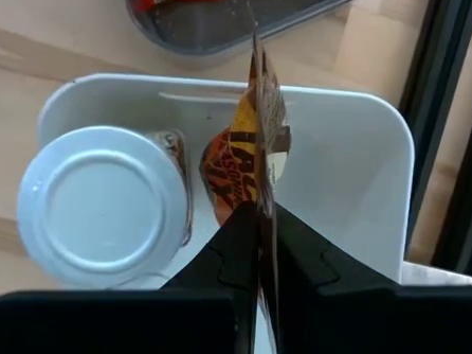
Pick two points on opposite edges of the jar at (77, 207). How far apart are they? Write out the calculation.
True size ≈ 4.2 cm
Opposite edges: (17, 207), (186, 207)
Size in pixels = 186 − 17 = 169 px
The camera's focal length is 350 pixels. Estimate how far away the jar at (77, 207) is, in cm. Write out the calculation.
Distance = focal length × true size ÷ size in pixels = 350 × 4.2 ÷ 169 = 8.7 cm
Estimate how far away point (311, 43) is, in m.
0.21
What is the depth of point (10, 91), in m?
0.19
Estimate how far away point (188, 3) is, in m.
0.19
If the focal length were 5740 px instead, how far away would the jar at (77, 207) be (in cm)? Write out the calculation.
Distance = focal length × true size ÷ size in pixels = 5740 × 4.2 ÷ 169 = 142.7 cm
